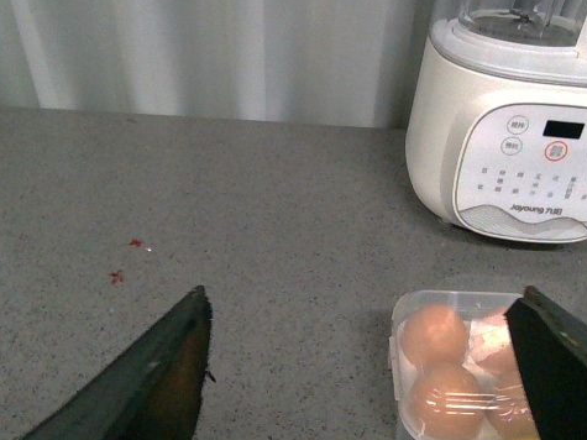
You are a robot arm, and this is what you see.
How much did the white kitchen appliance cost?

Can't tell from the photo

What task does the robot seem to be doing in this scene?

Probably handling the clear container

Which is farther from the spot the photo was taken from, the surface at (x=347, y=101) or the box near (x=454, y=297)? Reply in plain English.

the surface at (x=347, y=101)

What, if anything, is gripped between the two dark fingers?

Nothing appears to be gripped

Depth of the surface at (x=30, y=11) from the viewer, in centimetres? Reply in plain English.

Estimated at 63.2 cm.

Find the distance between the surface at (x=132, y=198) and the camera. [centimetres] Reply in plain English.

About 51.8 cm.

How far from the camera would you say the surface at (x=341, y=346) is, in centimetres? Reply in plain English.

36.4 cm.

